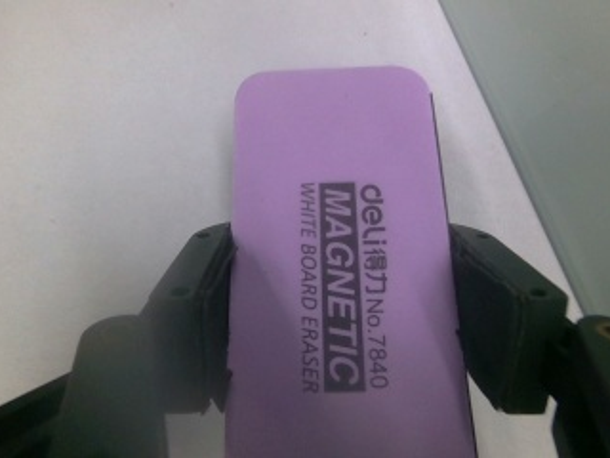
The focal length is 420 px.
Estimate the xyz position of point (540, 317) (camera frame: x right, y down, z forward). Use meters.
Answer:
(0.037, 0.014, 0.066)

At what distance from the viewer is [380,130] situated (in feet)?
0.297

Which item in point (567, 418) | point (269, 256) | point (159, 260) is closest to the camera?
point (567, 418)

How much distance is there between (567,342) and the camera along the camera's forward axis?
0.065m

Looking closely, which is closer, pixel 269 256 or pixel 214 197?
pixel 269 256

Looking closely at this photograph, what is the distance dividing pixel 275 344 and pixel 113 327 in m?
0.030

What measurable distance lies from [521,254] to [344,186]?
69 mm

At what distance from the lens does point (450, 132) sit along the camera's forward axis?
0.443ft

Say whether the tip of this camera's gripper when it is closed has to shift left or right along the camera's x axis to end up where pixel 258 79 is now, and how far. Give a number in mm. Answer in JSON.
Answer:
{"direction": "left", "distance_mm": 18}

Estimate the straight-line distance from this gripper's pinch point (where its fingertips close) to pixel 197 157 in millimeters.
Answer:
55

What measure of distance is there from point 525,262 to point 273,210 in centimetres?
4.9

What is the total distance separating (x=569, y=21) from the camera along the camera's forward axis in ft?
0.370

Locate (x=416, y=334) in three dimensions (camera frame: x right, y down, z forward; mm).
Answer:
(21, 20, 78)

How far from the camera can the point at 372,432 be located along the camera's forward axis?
0.244 feet

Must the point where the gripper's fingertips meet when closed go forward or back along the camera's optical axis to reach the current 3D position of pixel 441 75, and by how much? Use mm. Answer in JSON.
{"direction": "forward", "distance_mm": 29}

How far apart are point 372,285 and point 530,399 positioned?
3.3cm

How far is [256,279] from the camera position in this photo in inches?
3.26

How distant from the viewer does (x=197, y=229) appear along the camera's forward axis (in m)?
0.124

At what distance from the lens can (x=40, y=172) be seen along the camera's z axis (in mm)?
128

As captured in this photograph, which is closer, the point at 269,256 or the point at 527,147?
the point at 269,256

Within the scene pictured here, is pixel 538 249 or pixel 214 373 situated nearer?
pixel 214 373

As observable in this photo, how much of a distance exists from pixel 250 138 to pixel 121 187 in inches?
2.29

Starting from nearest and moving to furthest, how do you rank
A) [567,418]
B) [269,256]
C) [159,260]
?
1. [567,418]
2. [269,256]
3. [159,260]

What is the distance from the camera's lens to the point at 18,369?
11.1 centimetres

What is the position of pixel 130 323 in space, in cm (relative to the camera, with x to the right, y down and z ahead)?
(-2.7, 1.5, 6.3)

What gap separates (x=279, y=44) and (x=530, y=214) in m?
0.100

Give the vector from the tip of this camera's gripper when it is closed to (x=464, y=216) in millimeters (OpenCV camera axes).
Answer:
(41, -12, 14)
